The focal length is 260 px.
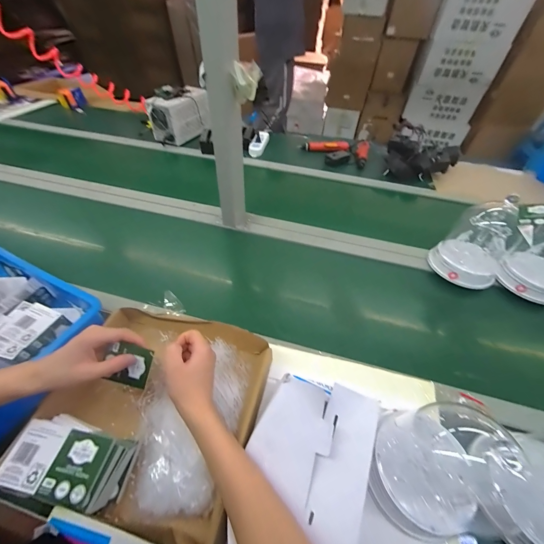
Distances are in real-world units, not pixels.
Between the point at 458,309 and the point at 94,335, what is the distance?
29.23 inches

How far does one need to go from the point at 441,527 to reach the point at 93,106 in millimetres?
1971

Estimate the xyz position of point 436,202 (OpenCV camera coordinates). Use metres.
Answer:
(0.626, -0.265, 0.974)

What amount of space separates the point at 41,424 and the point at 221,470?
25.8 centimetres

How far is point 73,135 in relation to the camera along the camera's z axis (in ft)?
3.771

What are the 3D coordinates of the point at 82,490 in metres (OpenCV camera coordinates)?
(-0.230, 0.265, 0.310)

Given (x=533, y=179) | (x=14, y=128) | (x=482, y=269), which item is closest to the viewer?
(x=482, y=269)

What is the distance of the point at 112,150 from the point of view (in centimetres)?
111.1

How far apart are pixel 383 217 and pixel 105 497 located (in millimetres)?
1188

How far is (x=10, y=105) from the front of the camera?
51.39 inches

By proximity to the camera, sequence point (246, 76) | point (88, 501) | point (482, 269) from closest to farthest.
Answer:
point (88, 501)
point (246, 76)
point (482, 269)

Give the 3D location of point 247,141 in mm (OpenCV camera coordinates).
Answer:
(-103, -544, 1062)

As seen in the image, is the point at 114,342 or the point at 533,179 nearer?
the point at 114,342

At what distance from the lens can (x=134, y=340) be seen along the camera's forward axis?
37.5 cm

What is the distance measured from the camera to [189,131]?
1105mm

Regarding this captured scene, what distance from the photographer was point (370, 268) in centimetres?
68.7

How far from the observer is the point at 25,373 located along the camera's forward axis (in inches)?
13.17

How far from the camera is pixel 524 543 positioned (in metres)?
0.320

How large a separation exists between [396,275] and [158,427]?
0.617 meters

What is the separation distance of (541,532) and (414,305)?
39.6 cm

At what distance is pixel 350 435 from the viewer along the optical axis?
13.54 inches

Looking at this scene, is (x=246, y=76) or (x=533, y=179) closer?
(x=246, y=76)

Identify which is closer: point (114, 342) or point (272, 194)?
point (114, 342)
